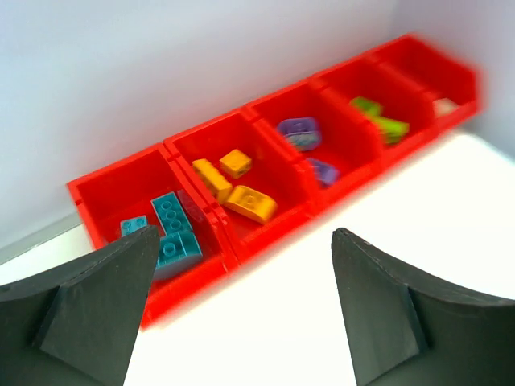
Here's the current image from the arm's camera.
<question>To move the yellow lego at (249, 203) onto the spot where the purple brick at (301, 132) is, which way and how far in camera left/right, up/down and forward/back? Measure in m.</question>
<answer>Right: 0.074 m / up: 0.102 m / forward: 0.050 m</answer>
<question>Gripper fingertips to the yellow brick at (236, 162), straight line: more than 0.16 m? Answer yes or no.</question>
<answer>Yes</answer>
